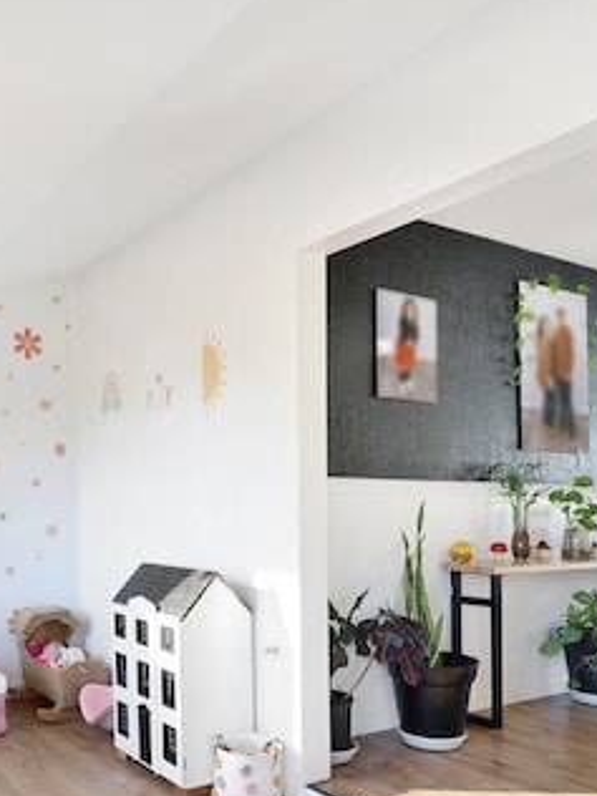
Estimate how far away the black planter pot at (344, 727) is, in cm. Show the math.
Edge pixels: (341, 689), (345, 764)
Real size ≈ 29.5 cm
Size in the image = √((345 − 341)² + (764 − 689)²) = 75 px
Focal length ≈ 820 px
Distance from the camera = focal length × real size / size in the image = 820 × 29.5 / 75 = 322.5 cm
